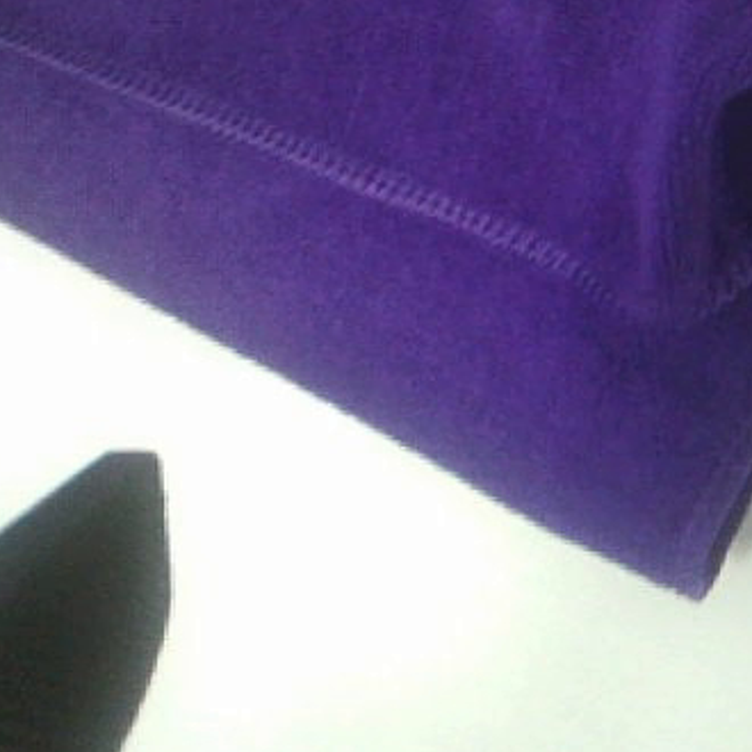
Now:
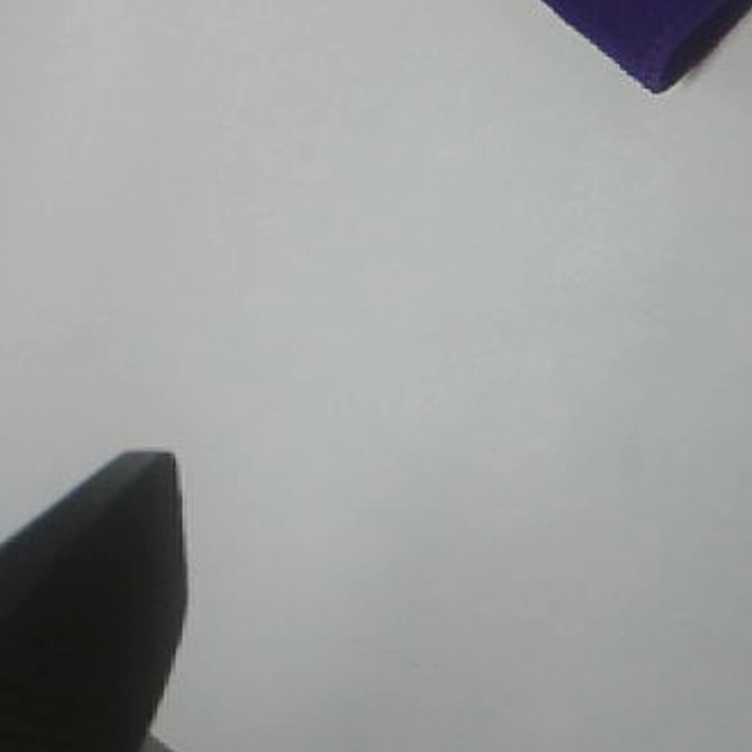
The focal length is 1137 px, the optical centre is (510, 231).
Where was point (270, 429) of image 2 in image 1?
out of view
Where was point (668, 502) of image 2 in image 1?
out of view
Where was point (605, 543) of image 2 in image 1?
out of view
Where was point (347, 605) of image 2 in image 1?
out of view
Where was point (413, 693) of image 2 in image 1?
out of view
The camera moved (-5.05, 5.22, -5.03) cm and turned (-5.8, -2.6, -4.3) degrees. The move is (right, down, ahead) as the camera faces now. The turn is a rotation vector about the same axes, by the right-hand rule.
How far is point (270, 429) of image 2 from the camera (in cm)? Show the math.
Same point in image 1: out of view, so can't triangulate
Estimated depth ≈ 36.3 cm
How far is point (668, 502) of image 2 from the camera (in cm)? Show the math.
Same point in image 1: out of view, so can't triangulate
Estimated depth ≈ 31.2 cm
